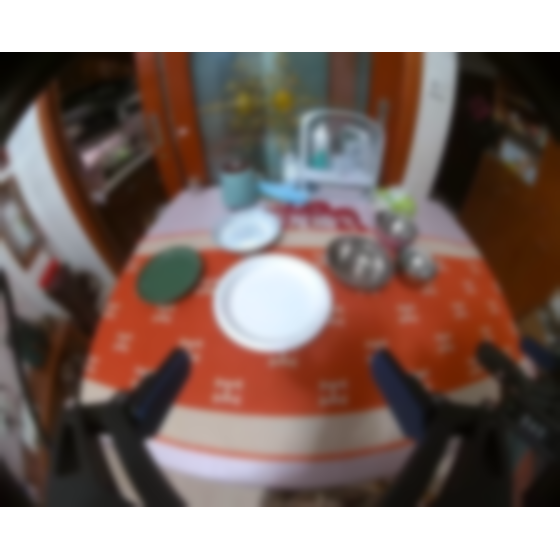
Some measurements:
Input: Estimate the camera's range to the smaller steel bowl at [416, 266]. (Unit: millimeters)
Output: 436 millimeters
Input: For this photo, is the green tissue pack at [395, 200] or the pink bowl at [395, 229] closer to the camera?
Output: the pink bowl
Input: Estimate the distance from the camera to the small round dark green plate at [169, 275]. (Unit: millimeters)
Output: 474 millimeters
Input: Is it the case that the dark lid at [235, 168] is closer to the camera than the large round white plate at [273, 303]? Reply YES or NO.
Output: NO
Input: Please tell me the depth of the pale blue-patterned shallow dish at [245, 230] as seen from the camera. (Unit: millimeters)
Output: 558 millimeters
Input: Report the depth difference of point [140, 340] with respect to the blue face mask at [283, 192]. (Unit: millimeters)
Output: -263 millimeters
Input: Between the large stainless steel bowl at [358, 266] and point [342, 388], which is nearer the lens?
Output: point [342, 388]
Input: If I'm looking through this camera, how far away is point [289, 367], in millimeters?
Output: 345 millimeters
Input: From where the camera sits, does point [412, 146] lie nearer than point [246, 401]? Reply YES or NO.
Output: NO
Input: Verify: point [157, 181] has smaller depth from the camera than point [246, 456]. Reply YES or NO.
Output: NO
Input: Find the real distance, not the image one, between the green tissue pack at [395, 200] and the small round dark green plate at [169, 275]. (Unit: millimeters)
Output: 705 millimeters
